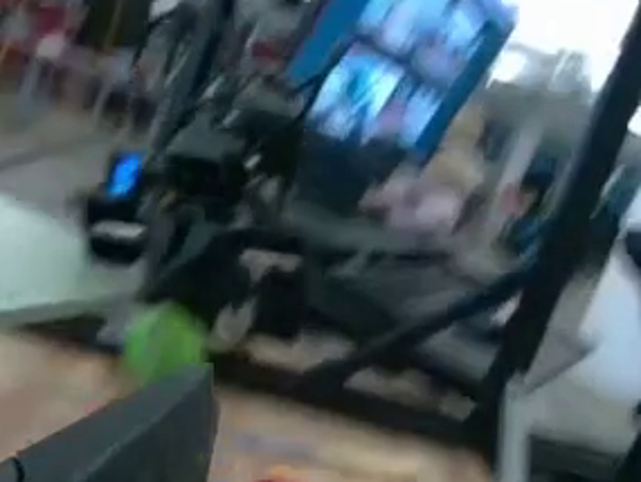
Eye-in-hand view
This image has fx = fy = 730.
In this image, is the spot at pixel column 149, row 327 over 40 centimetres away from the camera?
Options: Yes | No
Yes
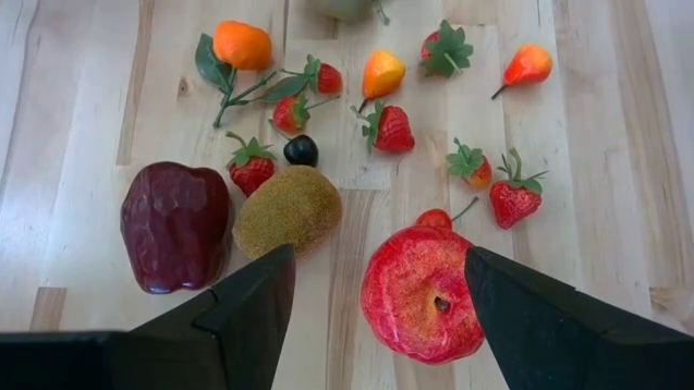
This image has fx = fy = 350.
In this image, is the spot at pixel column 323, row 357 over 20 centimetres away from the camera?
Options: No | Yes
Yes
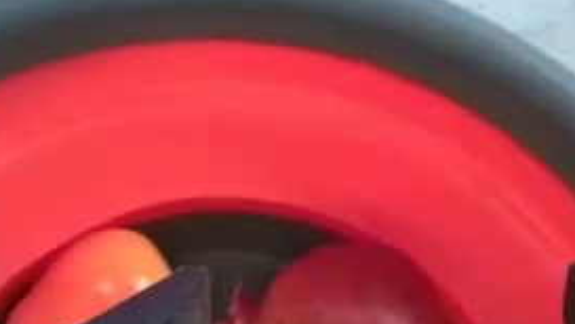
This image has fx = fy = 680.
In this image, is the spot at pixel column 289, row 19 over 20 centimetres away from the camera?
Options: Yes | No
No
